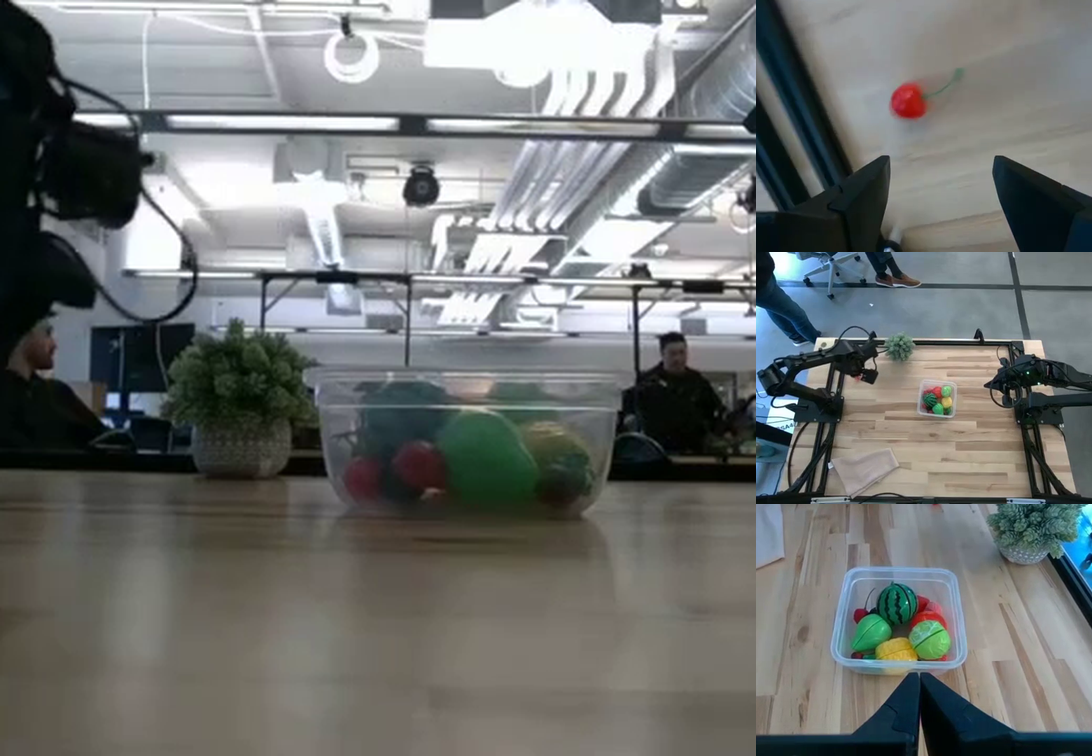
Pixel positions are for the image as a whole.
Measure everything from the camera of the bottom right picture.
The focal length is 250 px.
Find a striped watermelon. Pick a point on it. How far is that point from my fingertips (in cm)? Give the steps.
Where the fingertips would meet: at (920, 683), depth: about 10.9 cm
Striped watermelon: at (898, 601), depth: about 36.9 cm
Forward = object depth - fingertip depth = 36.9 - 10.9 = 26.0 cm
Right of the fingertips: about -0.7 cm
Down from the fingertips: about -7.6 cm
Distance = sqrt(forward^2 + right^2 + down^2) = sqrt(26.0^2 + (-0.7)^2 + (-7.6)^2) = 27.1 cm
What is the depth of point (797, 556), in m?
0.50
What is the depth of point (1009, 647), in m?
0.39
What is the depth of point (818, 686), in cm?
34.8
